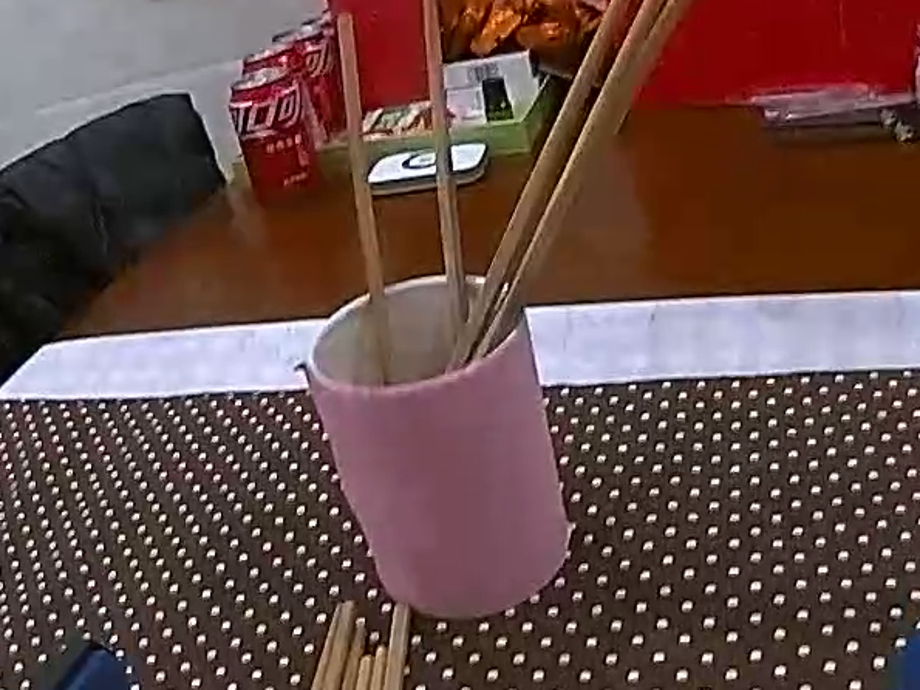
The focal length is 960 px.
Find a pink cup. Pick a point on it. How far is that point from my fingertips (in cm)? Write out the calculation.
Where the fingertips would meet: at (520, 637), depth ≈ 12.9 cm
Pink cup: at (450, 467), depth ≈ 32.7 cm
Ahead = object depth - fingertip depth = 32.7 - 12.9 = 19.8 cm
Right of the fingertips ≈ -2.2 cm
Down from the fingertips ≈ -0.4 cm
Total distance = √(ahead² + right² + down²) = √(19.8² + (-2.2)² + (-0.4)²) = 19.9 cm
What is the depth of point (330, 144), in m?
0.85
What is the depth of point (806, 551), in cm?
35.5
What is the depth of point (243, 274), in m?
0.70
